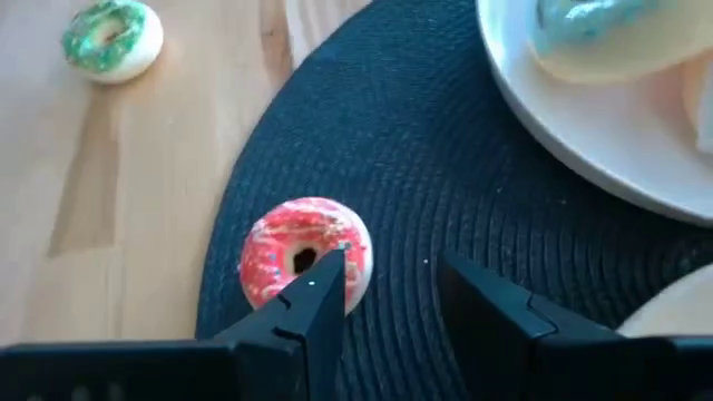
> Is the statement 'the pale donut at [603, 40] is to the right of the gripper, as the camera sees it' false or true?
A. false
B. true
B
> If I tell someone to run a cable straight from the camera to one object, which needs less cable, the pale donut at [603, 40] or the small green sprinkled donut at [113, 38]?
A. the small green sprinkled donut
B. the pale donut
B
> To approach the small green sprinkled donut at [113, 38] from its side facing away from the gripper, should you come in from the left or right, in the camera's view?
A. right
B. left
B
> In top-left-origin pixel coordinates, would checking whether the y of the pale donut at [603, 40] exceeds the y of the red sprinkled donut at [310, 226] return true?
A. yes
B. no
B
> A lid slides in horizontally and hides the small green sprinkled donut at [113, 38] only after hiding the pale donut at [603, 40]. From which side of the image does it enter: left or right?
A. right
B. left
A
